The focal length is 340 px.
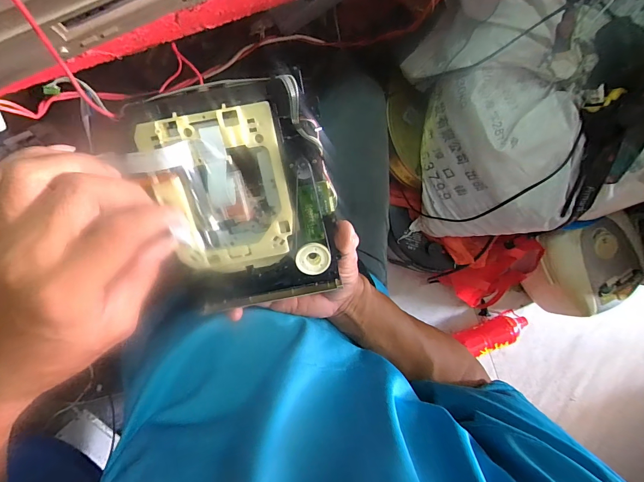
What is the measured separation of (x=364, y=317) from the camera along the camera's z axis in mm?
383

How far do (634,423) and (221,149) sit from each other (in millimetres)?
1430

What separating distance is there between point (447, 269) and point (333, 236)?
58.6 cm

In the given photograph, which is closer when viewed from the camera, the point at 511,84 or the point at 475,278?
the point at 511,84

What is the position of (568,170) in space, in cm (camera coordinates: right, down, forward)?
(38.1, -10.9, 52.7)

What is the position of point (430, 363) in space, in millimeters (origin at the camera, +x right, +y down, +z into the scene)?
(127, 144, 399)

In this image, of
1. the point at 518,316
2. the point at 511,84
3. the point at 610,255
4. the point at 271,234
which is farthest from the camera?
the point at 518,316

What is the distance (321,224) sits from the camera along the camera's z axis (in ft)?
0.86

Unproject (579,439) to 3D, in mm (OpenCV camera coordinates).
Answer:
(827, 638, 1097)

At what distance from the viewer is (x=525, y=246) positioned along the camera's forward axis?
761 millimetres

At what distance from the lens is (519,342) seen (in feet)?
3.38

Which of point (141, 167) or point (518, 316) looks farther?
point (518, 316)

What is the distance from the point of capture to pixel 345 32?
0.63m

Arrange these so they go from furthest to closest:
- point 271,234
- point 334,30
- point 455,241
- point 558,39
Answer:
1. point 455,241
2. point 334,30
3. point 558,39
4. point 271,234

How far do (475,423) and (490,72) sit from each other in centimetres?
46.6

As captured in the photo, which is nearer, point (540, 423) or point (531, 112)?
point (540, 423)

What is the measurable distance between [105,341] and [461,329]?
39.48 inches

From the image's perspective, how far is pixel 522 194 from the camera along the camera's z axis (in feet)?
1.81

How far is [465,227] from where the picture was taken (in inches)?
25.94

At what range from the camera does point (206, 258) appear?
26.7 centimetres

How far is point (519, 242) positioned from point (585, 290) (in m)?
0.27

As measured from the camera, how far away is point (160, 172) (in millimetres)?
239

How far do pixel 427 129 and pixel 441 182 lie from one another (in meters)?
0.10
